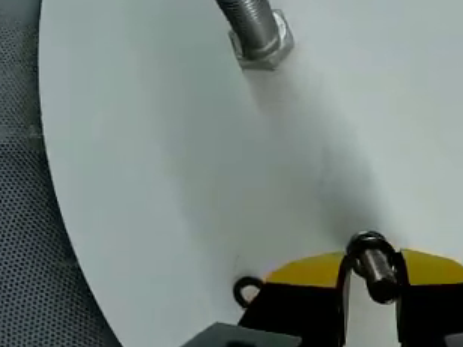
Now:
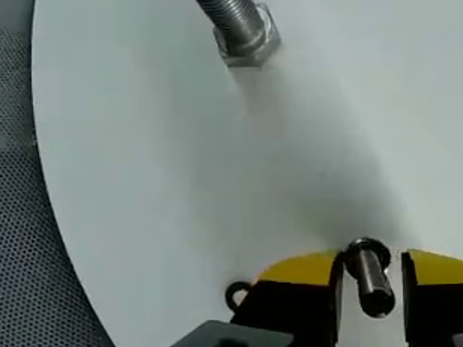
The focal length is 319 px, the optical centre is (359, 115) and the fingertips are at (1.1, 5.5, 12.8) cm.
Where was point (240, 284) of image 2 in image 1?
[248, 279]
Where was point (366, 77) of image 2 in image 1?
[373, 83]
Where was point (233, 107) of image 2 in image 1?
[244, 108]
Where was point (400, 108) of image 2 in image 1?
[404, 114]
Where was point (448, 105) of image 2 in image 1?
[449, 113]
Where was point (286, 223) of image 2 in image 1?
[290, 222]
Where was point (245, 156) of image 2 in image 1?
[256, 156]
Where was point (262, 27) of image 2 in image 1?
[277, 33]
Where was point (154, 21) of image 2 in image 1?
[165, 20]
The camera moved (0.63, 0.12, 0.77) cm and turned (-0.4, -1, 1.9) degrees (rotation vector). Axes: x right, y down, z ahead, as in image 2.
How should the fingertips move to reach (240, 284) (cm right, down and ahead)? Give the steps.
In image 1: (248, 279)
Lens distortion: too large to triangulate
Depth: about 12.6 cm
Right of the camera: about -5.6 cm
Down from the camera: about 7.9 cm
From the fingertips = (right, down, depth) - fingertips = (-5.6, 7.9, 12.6) - (1.1, 5.5, 12.8) = (-6.7, 2.4, -0.2) cm
Would the fingertips close on that exact spot? no
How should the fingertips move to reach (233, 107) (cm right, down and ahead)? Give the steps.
In image 1: (244, 108)
Lens distortion: too large to triangulate
Depth: about 14.3 cm
Right of the camera: about -6.0 cm
Down from the camera: about -0.4 cm
From the fingertips = (right, down, depth) - fingertips = (-6.0, -0.4, 14.3) - (1.1, 5.5, 12.8) = (-7.1, -5.9, 1.5) cm
Would the fingertips close on that exact spot? no
